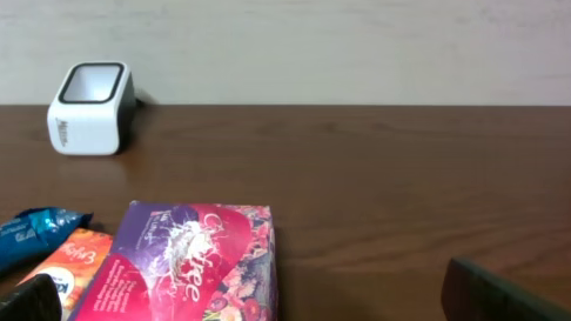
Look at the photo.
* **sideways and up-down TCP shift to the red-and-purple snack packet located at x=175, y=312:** left by 1.5 inches and down by 3.9 inches
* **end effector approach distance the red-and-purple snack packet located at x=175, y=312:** 3.6 inches
